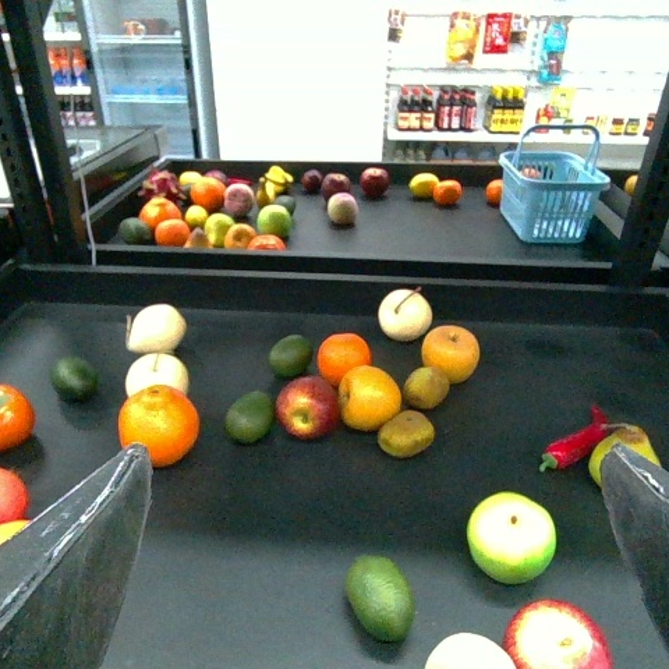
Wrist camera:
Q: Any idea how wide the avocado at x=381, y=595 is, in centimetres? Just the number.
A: 5.7
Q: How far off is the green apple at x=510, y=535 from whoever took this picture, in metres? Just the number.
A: 0.531
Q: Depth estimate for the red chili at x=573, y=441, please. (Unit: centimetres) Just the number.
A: 69.6
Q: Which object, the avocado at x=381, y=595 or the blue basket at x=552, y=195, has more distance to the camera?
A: blue basket
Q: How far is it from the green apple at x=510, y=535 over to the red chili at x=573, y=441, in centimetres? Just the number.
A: 22.1
